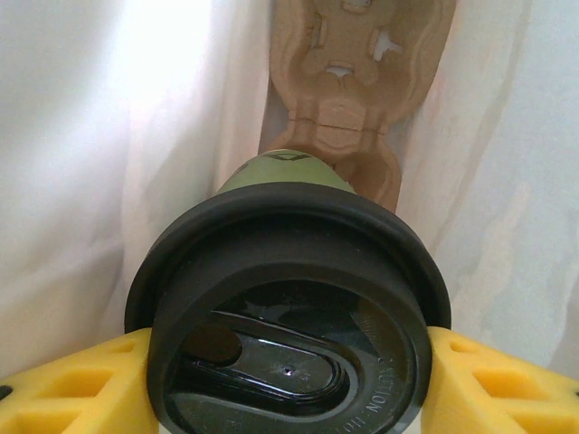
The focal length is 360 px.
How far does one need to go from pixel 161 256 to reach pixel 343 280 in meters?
0.04

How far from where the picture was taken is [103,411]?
0.06m

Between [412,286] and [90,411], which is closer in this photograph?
[90,411]

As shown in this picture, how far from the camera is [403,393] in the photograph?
84 mm

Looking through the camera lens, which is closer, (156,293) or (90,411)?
(90,411)

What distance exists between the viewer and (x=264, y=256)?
0.07m

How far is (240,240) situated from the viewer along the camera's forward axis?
7.9 centimetres

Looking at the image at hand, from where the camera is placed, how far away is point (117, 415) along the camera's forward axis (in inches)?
2.72

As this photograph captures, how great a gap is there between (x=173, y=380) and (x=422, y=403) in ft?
0.20

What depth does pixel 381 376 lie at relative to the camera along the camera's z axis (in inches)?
3.25

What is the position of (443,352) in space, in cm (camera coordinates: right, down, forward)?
(3.5, 3.0, 7.9)

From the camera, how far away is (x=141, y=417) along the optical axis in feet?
0.26

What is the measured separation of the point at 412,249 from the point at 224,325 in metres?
0.05

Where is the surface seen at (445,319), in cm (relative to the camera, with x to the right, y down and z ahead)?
(4.4, 2.8, 9.6)

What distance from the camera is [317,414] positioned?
0.09 metres

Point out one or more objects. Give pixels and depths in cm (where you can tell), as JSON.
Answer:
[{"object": "takeout coffee", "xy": [288, 299], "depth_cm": 7.7}, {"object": "brown pulp carrier", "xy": [353, 81]}]

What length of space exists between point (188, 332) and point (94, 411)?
0.02 m
